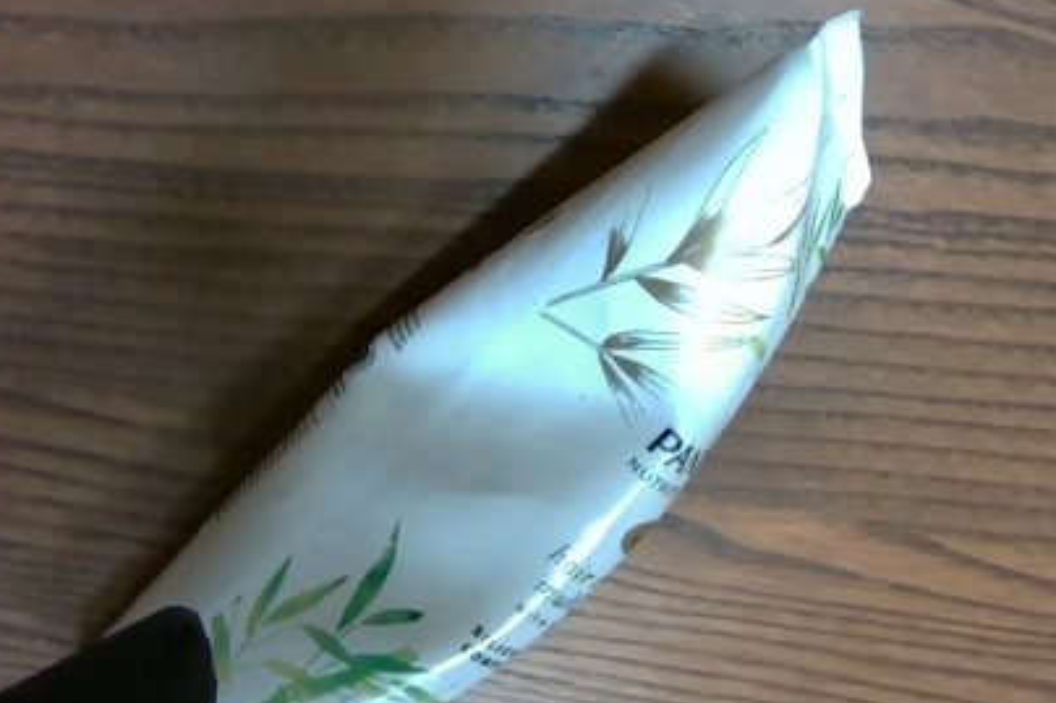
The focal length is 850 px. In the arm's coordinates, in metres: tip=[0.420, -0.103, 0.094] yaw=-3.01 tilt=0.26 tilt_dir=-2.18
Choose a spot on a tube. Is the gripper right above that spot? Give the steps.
Tube: pixel (471, 476)
Where the gripper would land: (583, 480)
Offset right in the image: about -0.018 m
Offset up in the image: about -0.001 m
Image right, in the arm's axes = (cos(yaw), sin(yaw)) = (cos(-3.01), sin(-3.01)) = (-0.991, -0.131)
Image up, in the arm's axes = (-sin(yaw), cos(yaw)) = (0.131, -0.991)
Move = offset right * image right + offset up * image up = -0.018 * (-0.991, -0.131) + (-0.001) * (0.131, -0.991) = (0.018, 0.003) m
Goal = tip + move = (0.420, -0.103) + (0.018, 0.003) = (0.438, -0.100) m
Distance to move = sqrt(0.018^2 + 0.003^2) = 0.018 m
Lined up (within 0.02 m)? 0.018 < 0.02, so yes
